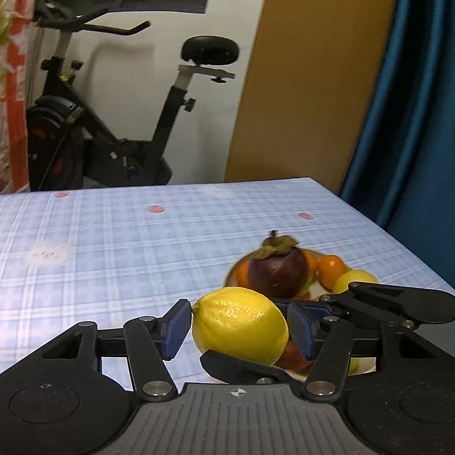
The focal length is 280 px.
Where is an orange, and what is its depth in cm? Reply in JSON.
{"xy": [331, 267], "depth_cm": 32.6}
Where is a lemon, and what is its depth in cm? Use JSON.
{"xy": [236, 322], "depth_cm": 13.6}
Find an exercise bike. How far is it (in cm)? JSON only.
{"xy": [71, 146], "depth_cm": 98.2}
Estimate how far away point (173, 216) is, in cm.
42.0
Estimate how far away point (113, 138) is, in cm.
86.5
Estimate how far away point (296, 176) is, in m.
0.728
